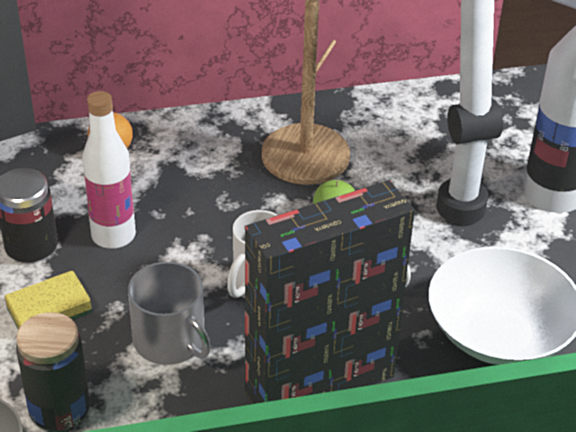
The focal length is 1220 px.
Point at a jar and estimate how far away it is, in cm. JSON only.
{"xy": [27, 216], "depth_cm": 156.2}
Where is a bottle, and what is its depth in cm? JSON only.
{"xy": [107, 177], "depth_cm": 156.3}
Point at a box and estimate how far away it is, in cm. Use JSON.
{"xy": [326, 294], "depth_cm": 132.8}
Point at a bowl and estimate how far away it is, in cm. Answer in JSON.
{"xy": [504, 304], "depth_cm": 158.1}
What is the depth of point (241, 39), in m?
2.125
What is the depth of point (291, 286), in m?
1.291
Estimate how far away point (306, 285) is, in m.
1.302
